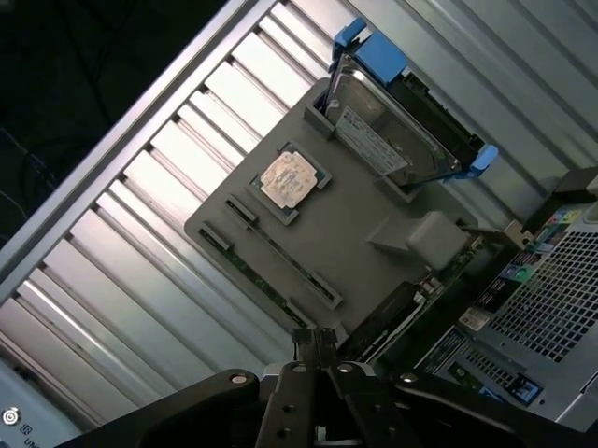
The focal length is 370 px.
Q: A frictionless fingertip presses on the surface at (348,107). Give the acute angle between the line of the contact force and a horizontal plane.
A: 1°.
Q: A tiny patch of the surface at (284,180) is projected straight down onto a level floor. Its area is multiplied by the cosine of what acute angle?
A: 0°.
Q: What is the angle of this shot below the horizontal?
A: 89°.
